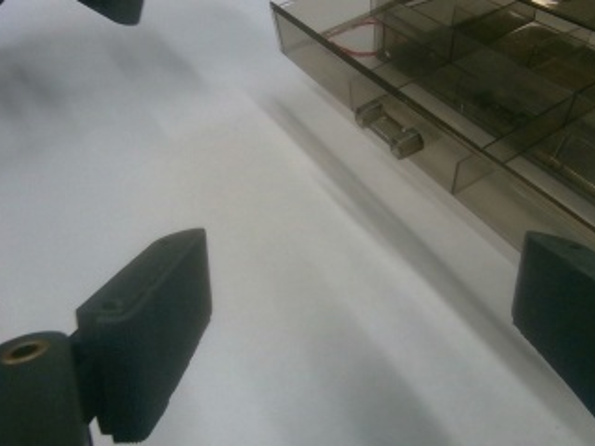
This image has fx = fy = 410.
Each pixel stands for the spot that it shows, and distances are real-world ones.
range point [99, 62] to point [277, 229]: 22.6cm
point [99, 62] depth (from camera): 32.0cm
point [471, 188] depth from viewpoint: 15.0cm
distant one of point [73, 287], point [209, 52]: point [209, 52]
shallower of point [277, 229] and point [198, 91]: point [277, 229]
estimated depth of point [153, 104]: 27.7cm
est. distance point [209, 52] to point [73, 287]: 20.8cm
